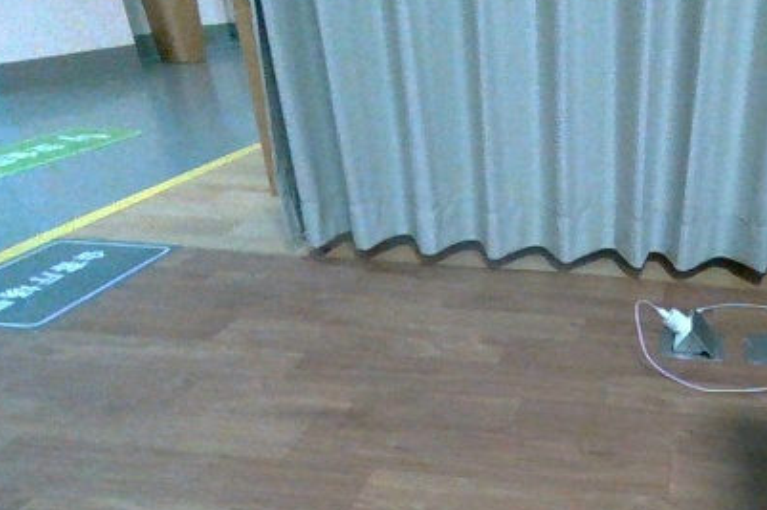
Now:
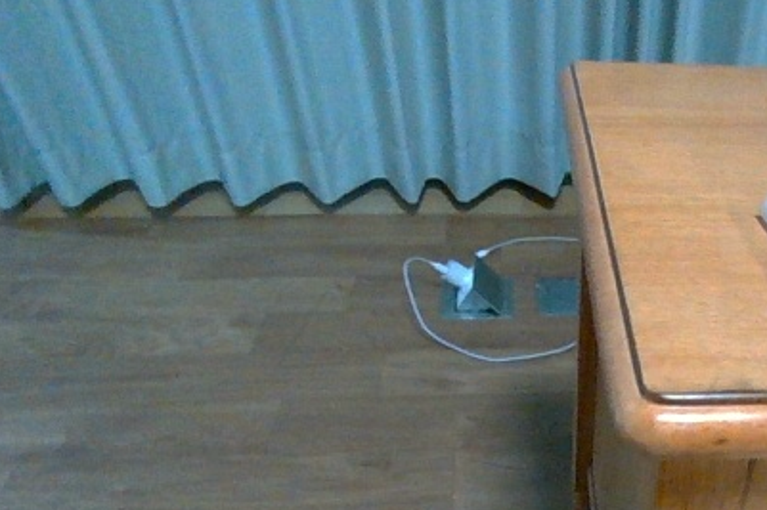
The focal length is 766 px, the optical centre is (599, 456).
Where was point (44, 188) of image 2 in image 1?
[346, 235]
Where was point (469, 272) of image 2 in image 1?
[688, 320]
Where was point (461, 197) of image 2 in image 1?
[680, 267]
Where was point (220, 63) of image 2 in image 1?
[502, 142]
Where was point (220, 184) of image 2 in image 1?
[479, 242]
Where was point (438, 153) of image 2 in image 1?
[664, 230]
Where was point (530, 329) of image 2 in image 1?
[738, 371]
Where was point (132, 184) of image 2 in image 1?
[410, 238]
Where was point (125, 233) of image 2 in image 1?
[400, 273]
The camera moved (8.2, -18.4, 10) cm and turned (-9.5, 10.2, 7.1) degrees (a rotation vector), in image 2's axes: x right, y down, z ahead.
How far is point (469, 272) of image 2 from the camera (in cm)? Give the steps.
Match in image 1: (688, 320)
Lens distortion: small
Without the rotation = (688, 320) rotated by (9.5, -10.2, -7.1) degrees = (526, 182)
Shift in y = 182 - 272 = -90 px
Pixels from centre = 182 - 456 = -274 px
Depth = (focal length × move down - pixels from centre × move ahead) / shift = (766 × (-18.4) - (-274) × 10) / (-90) = (-14094.4 - (-2740)) / (-90) = -11354.4 / (-90) = 126.2 cm
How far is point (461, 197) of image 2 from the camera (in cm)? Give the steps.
Match in image 1: (680, 267)
Lens distortion: small
Without the rotation = (680, 267) rotated by (9.5, -10.2, -7.1) degrees = (510, 125)
Shift in y = 125 - 197 = -72 px
Pixels from centre = 125 - 456 = -331 px
Depth = (focal length × move down - pixels from centre × move ahead) / shift = (766 × (-18.4) - (-331) × 10) / (-72) = (-14094.4 - (-3310)) / (-72) = -10784.4 / (-72) = 149.8 cm
